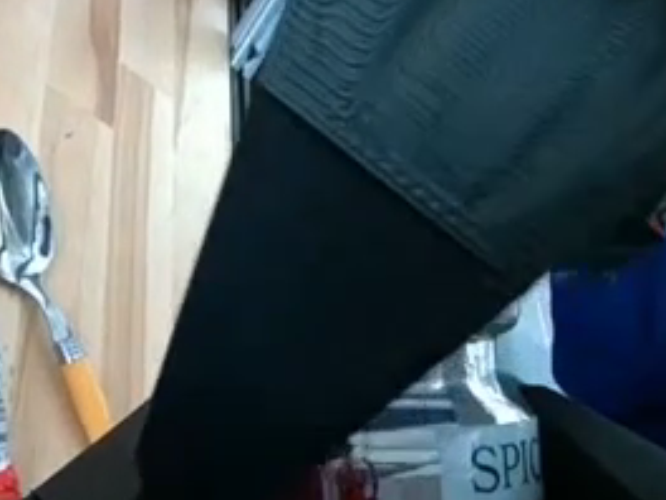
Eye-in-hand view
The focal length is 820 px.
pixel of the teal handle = not in frame
spatial distance the yellow-handled spoon @ (18, 236) to the spot at pixel (664, 498) = 0.294 metres
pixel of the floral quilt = can't see any floral quilt
